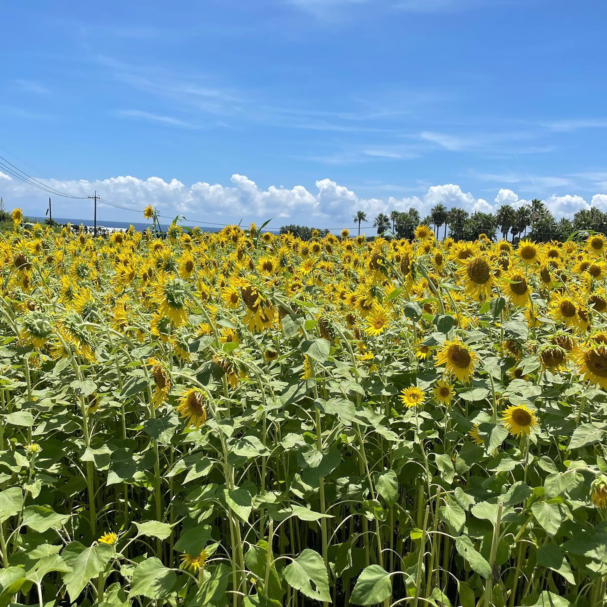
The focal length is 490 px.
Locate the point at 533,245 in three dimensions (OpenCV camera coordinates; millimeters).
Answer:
(1893, -480, 4047)

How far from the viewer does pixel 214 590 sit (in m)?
1.81

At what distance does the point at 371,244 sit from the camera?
7609mm

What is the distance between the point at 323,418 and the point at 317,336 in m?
0.74

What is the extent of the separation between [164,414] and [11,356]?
48.2 inches

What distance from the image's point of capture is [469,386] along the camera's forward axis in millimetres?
2656

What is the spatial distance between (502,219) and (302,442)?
84.4 metres

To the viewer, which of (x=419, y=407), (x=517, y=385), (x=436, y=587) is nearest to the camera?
(x=436, y=587)

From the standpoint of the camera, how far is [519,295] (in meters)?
3.01

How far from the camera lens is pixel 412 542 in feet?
8.84

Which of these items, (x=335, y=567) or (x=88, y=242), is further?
(x=88, y=242)

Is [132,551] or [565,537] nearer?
[565,537]

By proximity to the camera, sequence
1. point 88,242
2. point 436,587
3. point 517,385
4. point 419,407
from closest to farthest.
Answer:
1. point 436,587
2. point 517,385
3. point 419,407
4. point 88,242

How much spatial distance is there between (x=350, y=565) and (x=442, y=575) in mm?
773

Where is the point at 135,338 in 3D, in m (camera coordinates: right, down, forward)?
(-1.24, 0.26, 3.61)

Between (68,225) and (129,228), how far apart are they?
2054mm

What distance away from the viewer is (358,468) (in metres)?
2.76

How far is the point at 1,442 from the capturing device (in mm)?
2531

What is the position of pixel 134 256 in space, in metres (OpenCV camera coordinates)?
(-1.89, -0.52, 5.49)

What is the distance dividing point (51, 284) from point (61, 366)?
7.86 ft

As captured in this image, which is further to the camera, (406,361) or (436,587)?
(406,361)

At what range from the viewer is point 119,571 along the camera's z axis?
6.76 ft

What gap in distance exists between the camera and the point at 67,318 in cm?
247
